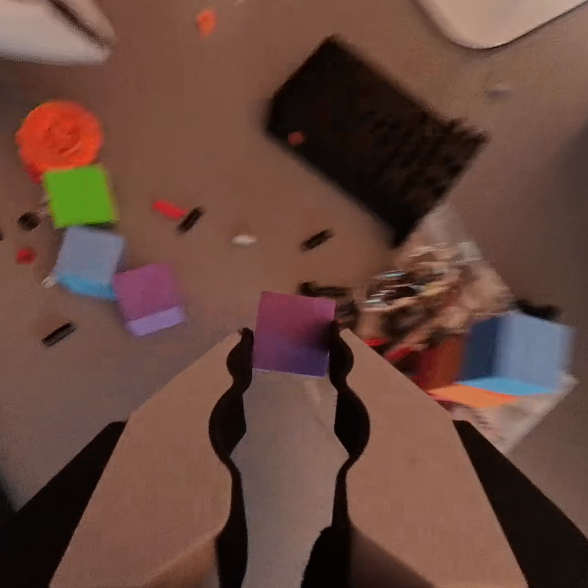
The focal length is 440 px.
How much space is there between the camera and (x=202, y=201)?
0.260 metres

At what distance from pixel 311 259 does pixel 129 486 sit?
19.4 centimetres

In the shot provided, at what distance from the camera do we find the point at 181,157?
26.8cm

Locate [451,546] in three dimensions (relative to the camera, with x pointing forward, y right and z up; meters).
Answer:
(0.063, 0.024, -0.039)

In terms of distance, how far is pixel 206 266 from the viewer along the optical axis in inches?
9.77

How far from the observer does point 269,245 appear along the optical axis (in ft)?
0.841

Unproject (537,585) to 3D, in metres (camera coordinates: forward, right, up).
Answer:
(0.057, 0.035, -0.041)

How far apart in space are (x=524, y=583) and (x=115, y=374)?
0.680 ft

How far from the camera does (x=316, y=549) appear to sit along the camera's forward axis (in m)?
0.204

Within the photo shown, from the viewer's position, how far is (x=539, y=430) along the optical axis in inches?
9.36

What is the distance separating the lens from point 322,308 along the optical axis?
0.147 m

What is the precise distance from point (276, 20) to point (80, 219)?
17.7cm

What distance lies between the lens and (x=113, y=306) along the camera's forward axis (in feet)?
0.770

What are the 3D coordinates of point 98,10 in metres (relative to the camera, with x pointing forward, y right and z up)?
(0.292, -0.114, 0.160)

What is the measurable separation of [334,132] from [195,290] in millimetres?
112

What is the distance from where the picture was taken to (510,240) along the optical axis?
0.275m
